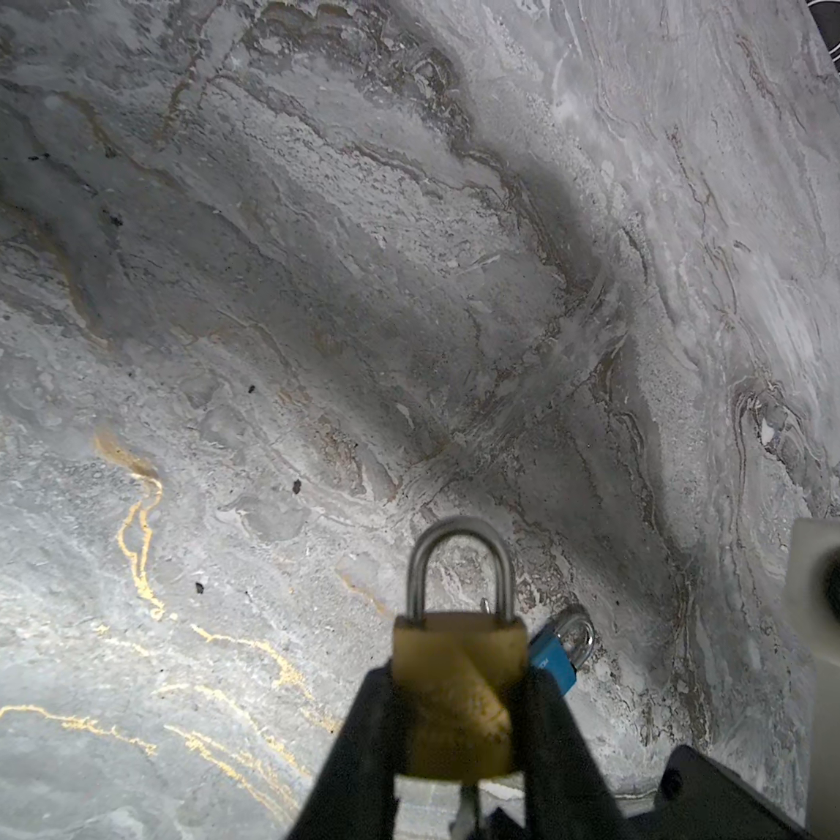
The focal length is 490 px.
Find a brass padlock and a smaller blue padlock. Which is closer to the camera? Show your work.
Brass padlock: at (457, 653), depth: about 8.6 cm
Smaller blue padlock: at (560, 647), depth: about 29.3 cm
Depths: 8.6 < 29.3
Closer to the camera: brass padlock
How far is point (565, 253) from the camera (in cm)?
29.8
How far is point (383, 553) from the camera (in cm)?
24.8
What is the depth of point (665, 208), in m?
0.34
